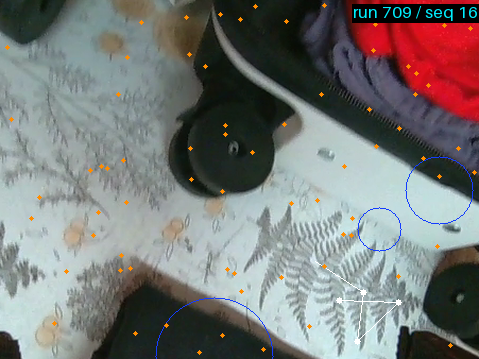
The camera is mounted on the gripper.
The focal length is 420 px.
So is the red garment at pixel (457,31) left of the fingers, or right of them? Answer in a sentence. To center on the red garment at pixel (457,31), the arm must translate right.
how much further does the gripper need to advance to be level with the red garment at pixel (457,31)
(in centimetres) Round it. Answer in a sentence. The axial distance from the jaws to the red garment at pixel (457,31) is 22 cm.
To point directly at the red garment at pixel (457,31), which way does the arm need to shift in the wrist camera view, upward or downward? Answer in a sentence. In the camera picture, the jaws need to travel toward the red garment at pixel (457,31) by going up.
